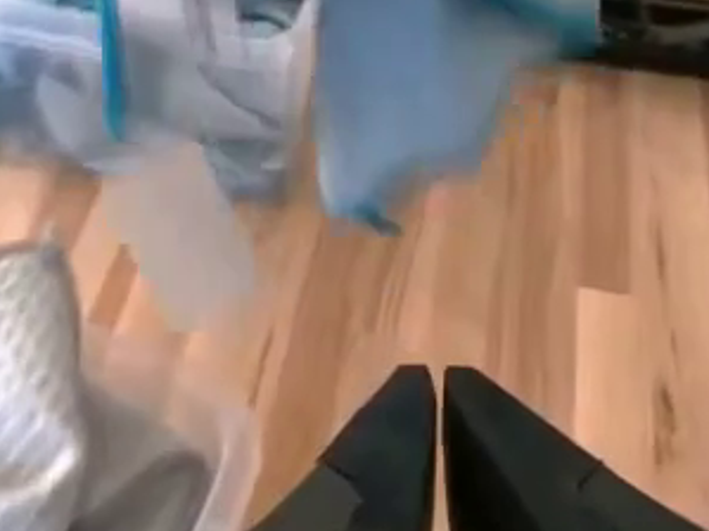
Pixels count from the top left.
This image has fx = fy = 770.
The distance between the lens and the surface at (570, 418) is 16.8 inches.
The 3D distance between the surface at (591, 84) and the surface at (60, 288) comes to 17.1 inches.
Seen from the camera, the surface at (143, 110) lies at a depth of 17.4 inches.
